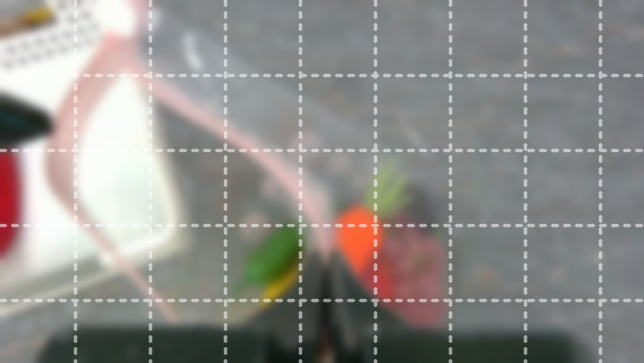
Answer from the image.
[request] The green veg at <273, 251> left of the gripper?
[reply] yes
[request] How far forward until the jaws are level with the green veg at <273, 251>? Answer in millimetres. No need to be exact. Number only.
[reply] 81
